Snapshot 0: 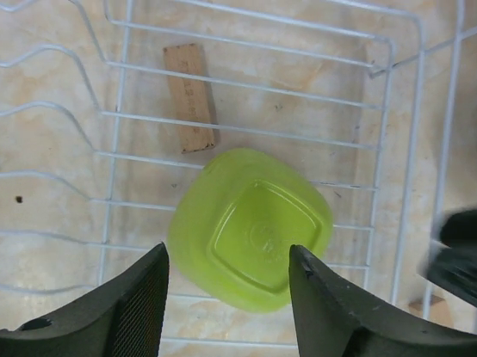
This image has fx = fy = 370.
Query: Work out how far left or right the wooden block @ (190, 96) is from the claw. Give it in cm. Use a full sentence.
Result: The lateral offset of the wooden block @ (190, 96) from the gripper fingertips is 2.8 cm left.
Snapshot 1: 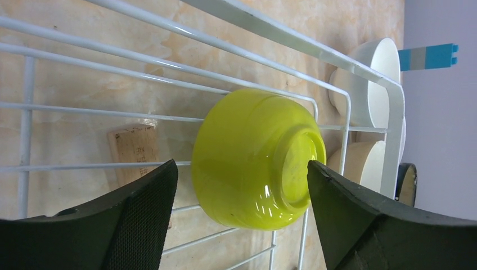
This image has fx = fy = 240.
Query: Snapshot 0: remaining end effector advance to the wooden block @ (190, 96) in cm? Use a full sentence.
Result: Depth-wise, along the approach, the wooden block @ (190, 96) lies in front of the fingers by 14.9 cm.
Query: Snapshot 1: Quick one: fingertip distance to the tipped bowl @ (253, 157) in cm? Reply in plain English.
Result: Straight-line range from the fingertips to the tipped bowl @ (253, 157): 1.8 cm.
